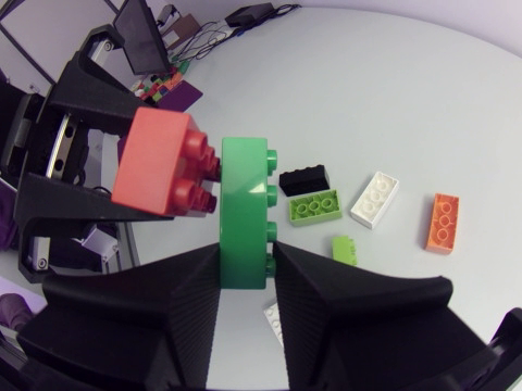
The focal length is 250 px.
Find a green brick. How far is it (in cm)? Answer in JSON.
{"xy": [245, 212], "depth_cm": 11.8}
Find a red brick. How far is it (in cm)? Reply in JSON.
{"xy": [161, 163], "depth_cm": 6.8}
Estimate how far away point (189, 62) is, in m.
0.943
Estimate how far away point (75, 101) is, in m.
0.088
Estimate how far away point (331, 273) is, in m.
0.069
